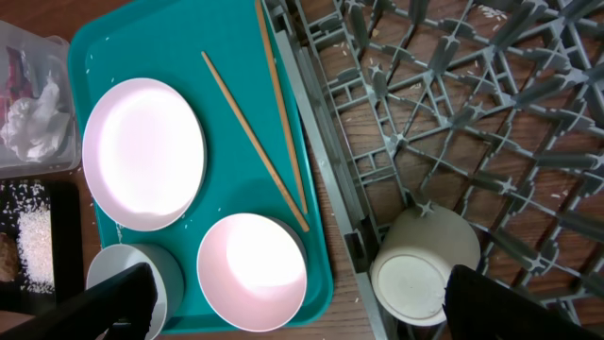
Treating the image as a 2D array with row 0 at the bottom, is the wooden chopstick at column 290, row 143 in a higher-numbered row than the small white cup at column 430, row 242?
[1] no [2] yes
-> [2] yes
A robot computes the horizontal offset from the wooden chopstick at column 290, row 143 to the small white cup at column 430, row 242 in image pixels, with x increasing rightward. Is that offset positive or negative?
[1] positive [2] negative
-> [1] positive
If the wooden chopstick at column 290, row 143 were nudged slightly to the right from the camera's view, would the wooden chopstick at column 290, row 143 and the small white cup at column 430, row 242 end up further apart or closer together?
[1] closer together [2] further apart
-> [1] closer together
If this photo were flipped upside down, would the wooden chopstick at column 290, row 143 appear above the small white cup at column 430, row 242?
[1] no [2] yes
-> [1] no
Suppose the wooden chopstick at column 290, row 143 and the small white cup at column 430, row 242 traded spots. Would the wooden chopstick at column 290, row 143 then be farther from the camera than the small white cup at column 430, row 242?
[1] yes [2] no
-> [2] no
